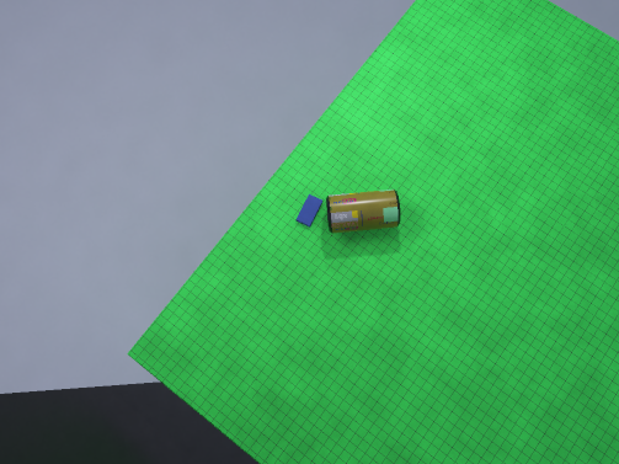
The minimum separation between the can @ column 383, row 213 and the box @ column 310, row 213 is 1.2cm.
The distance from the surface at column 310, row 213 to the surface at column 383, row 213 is 13.5cm.
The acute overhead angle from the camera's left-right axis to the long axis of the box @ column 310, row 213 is 64 degrees.
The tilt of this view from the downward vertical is 15 degrees.
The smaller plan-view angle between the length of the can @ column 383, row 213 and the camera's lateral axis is 5 degrees.
